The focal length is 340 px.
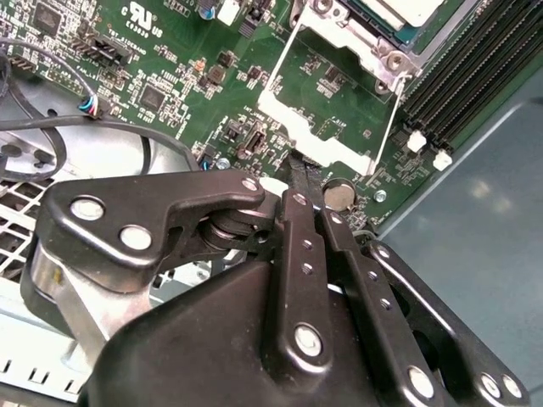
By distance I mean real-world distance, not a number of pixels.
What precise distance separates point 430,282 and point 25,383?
0.222 m

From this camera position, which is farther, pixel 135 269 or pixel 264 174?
pixel 264 174

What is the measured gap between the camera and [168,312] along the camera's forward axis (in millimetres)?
62

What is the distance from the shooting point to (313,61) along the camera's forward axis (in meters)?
0.173

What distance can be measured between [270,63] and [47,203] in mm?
137

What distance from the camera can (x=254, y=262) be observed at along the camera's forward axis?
8.8cm

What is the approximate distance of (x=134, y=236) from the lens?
2.74 inches

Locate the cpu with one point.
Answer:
[407, 11]

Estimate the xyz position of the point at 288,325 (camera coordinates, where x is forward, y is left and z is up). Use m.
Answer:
(0.063, -0.003, -0.023)

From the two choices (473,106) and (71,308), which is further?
(473,106)

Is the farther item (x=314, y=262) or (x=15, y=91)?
(x=15, y=91)

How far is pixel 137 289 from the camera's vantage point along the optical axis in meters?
0.070

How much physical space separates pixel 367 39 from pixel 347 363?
148mm

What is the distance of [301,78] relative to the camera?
0.178 metres

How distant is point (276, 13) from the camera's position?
6.37 inches

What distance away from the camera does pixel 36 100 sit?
0.194 metres

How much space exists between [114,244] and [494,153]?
0.190m

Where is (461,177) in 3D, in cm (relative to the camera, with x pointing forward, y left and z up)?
(18.9, -10.8, 1.4)
